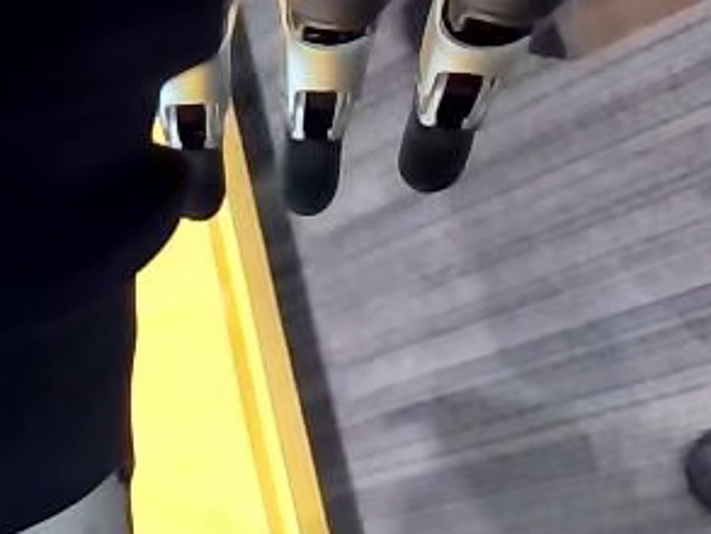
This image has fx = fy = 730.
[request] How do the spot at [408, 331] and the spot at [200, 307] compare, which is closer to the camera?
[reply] The spot at [200, 307].
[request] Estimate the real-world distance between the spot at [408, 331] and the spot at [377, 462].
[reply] 12.1 cm.
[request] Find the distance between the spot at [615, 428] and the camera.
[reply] 60.0 cm.
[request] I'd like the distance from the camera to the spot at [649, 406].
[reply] 59.1 cm.
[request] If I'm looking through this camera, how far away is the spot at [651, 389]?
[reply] 59.3 cm.
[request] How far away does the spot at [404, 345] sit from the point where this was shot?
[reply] 67.6 cm.
